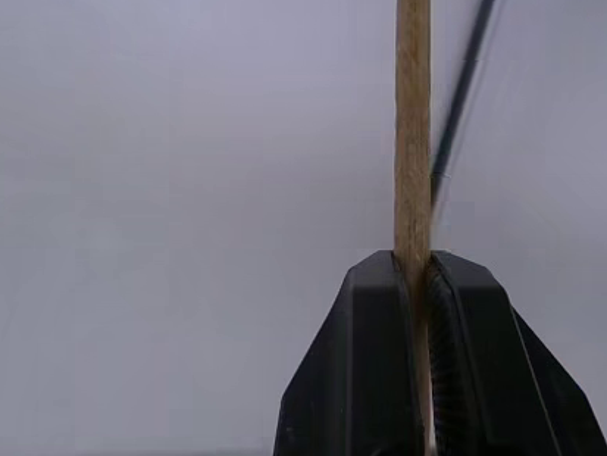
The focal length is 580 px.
In this image, the depth of the spot at pixel (x=78, y=240) is roughly 568mm.
Between the spot at pixel (x=485, y=77) and the wooden chopstick located at (x=412, y=93), the one lying at greater depth is the spot at pixel (x=485, y=77).
From where the picture was taken, the spot at pixel (x=68, y=234) is about 563mm away.
The spot at pixel (x=419, y=325) sits 89mm from the camera.
The wooden chopstick located at (x=412, y=93) and the spot at pixel (x=550, y=406) are 55mm apart.
In this image, the depth of the spot at pixel (x=444, y=171) is roughly 717mm.
The z-distance from the camera to the spot at pixel (x=128, y=187) is 576mm.
The camera is separated from the spot at pixel (x=550, y=406) by 64mm.
